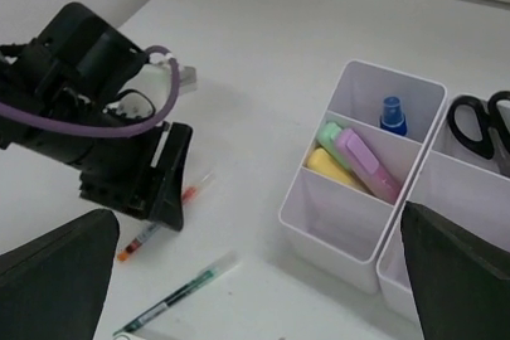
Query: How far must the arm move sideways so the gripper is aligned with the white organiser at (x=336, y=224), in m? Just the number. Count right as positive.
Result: 0.066
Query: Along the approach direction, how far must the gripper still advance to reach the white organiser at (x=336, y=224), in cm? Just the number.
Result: 17.7
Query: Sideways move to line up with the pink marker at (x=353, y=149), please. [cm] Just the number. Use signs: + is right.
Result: 7.2
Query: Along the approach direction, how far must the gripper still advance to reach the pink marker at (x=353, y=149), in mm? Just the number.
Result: 192
